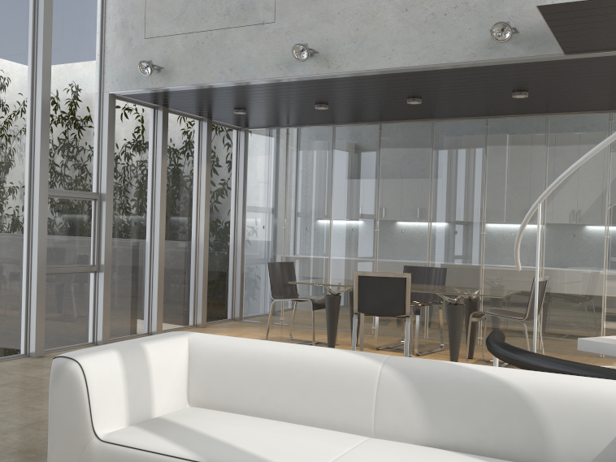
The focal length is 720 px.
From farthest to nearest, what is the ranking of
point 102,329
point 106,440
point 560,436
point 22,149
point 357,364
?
point 102,329, point 22,149, point 357,364, point 106,440, point 560,436

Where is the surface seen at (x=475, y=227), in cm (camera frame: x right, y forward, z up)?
(198, 859, 4)

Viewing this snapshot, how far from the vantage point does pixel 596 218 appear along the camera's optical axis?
801cm

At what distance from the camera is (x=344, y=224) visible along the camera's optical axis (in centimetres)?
938

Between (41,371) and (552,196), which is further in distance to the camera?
(552,196)

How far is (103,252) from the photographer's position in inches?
300

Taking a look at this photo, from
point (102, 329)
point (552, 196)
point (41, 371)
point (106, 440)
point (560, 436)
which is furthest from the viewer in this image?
point (552, 196)

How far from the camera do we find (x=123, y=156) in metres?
7.99

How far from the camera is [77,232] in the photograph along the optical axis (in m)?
7.40

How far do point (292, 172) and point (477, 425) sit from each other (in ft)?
22.8

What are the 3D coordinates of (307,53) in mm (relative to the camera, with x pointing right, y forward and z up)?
(-5, 6320, 1554)

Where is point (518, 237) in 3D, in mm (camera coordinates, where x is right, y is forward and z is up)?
(1213, 4183, -38)

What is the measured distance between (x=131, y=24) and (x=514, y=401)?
5.97 metres

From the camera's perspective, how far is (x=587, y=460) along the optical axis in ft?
9.23

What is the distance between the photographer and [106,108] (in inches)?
300

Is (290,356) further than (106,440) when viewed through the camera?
Yes

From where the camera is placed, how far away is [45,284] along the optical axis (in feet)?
23.1

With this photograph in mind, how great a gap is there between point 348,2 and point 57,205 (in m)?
3.44

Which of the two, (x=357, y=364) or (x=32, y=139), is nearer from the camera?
(x=357, y=364)

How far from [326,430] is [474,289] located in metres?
4.51

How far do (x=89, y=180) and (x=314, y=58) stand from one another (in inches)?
109

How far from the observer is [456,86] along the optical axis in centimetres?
686

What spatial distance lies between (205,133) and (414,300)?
3.41 m
